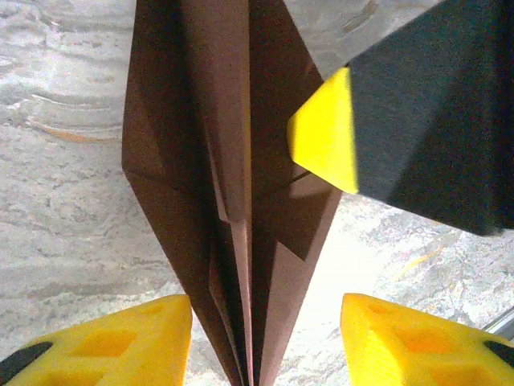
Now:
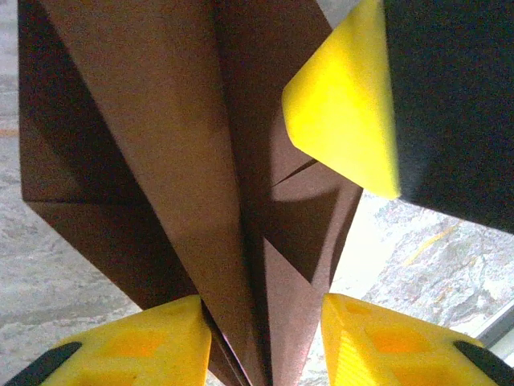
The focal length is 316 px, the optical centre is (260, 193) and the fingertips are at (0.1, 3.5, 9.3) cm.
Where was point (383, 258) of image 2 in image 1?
[374, 273]
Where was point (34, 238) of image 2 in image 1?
[94, 224]
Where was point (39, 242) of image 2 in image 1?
[97, 228]
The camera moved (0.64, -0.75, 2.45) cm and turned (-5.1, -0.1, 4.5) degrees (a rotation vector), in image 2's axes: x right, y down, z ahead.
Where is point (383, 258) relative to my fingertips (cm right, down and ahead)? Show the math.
Match in image 1: (374, 273)
Lens distortion: small
Corrected for the turn = (374, 273) rotated by (5.1, 0.1, -4.5) degrees = (377, 235)
Parallax in y = 235 - 258 = -23 px
Pixels from centre = 235 - 193 = 42 px
Depth = (focal length * move down - pixels from centre * move ahead) / parallax = (316 * (-0.75) - 42 * 2.45) / (-23) = (-237 - 102.9) / (-23) = -339.9 / (-23) = 14.8 cm
Right of the camera = (x - centre x) * depth / focal length = (383 - 260) * 14.8 / 316 = 5.8 cm
Down from the camera = (y - centre y) * depth / focal length = (258 - 193) * 14.8 / 316 = 3.0 cm
Offset = (right, down, depth) - fingertips = (5.8, 3.0, 14.8) - (0.1, 3.5, 9.3) = (5.7, -0.5, 5.5) cm
Between the fingers? no
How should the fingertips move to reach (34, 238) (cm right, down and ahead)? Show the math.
Match in image 1: (94, 224)
Lens distortion: small
Corrected for the turn = (94, 224) rotated by (5.1, 0.1, -4.5) degrees = (98, 209)
Parallax in x = 98 - 34 = 64 px
Pixels from centre = 98 - 260 = -162 px
Depth = (focal length * move right - pixels from centre * move ahead) / parallax = (316 * 0.64 - (-162) * 2.45) / 64 = (202.24 - (-396.9)) / 64 = 599.14 / 64 = 9.4 cm
Right of the camera = (x - centre x) * depth / focal length = (34 - 260) * 9.4 / 316 = -6.7 cm
Down from the camera = (y - centre y) * depth / focal length = (238 - 193) * 9.4 / 316 = 1.3 cm
Offset = (right, down, depth) - fingertips = (-6.7, 1.3, 9.4) - (0.1, 3.5, 9.3) = (-6.8, -2.2, 0.1) cm
Between the fingers? no
